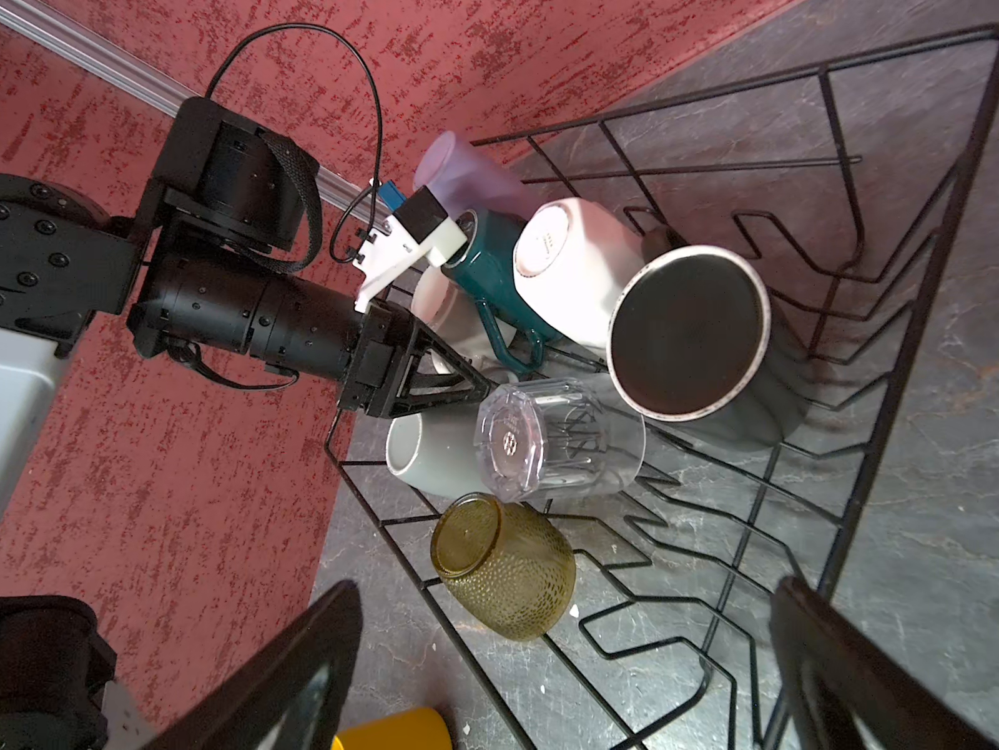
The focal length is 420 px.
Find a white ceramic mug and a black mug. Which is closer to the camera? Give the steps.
White ceramic mug: pixel (577, 254), depth ~ 23.7 cm
Black mug: pixel (706, 352), depth ~ 18.6 cm
Depths: 18.6 < 23.7
Closer: black mug
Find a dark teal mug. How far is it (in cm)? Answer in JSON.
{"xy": [477, 267], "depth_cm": 31.4}
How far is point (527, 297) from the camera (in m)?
0.26
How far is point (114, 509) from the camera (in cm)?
54.3
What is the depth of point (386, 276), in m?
0.29
